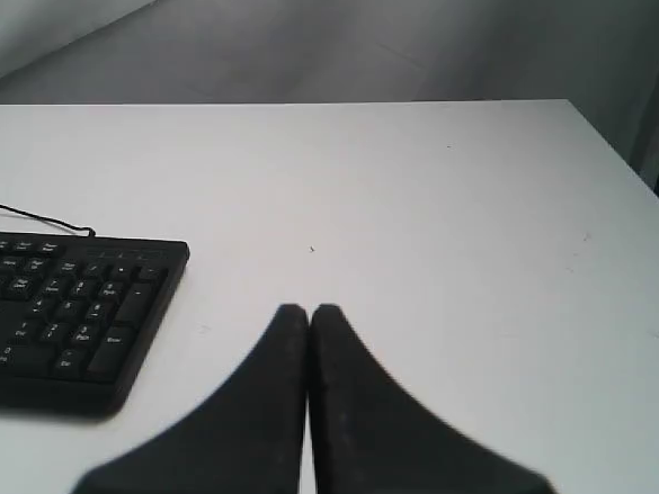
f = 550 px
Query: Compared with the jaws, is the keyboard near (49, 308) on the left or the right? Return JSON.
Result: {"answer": "left"}
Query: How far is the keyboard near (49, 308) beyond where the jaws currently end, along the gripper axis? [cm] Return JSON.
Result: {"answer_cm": 20.2}
